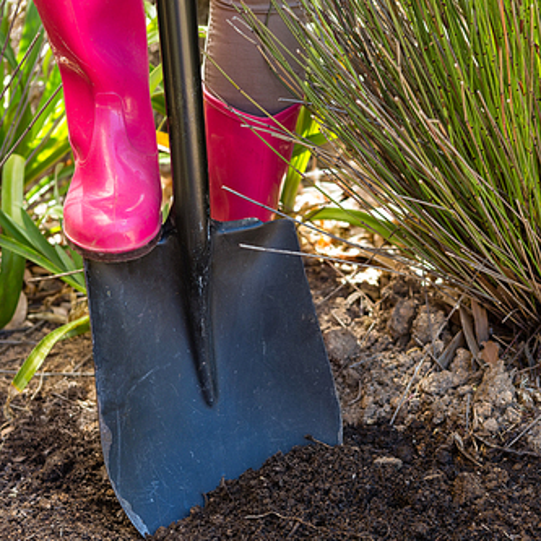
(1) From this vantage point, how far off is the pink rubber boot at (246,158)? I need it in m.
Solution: Seen from the camera, the pink rubber boot at (246,158) lies at a depth of 1.197 m.
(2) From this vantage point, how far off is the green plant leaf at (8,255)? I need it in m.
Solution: Seen from the camera, the green plant leaf at (8,255) lies at a depth of 1.346 m.
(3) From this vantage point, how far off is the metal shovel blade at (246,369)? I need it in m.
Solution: Seen from the camera, the metal shovel blade at (246,369) lies at a depth of 1.140 m.
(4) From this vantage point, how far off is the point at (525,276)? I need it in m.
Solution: Seen from the camera, the point at (525,276) lies at a depth of 1.070 m.
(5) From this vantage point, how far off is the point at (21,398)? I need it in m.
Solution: Seen from the camera, the point at (21,398) lies at a depth of 1.241 m.
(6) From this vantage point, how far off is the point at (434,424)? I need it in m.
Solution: Seen from the camera, the point at (434,424) lies at a depth of 1.140 m.
